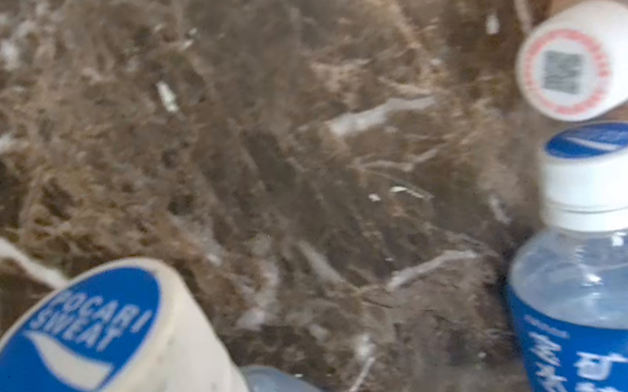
The range from the camera to the spot at (197, 129) is 5.1 inches.
The picture puts the spot at (466, 123) at a depth of 7.4 inches.
The depth of the spot at (460, 144) is 7.4 inches.
The estimated depth of the spot at (163, 63) from the camera is 4.8 inches.
The spot at (439, 23) appears at a camera distance of 6.9 inches.
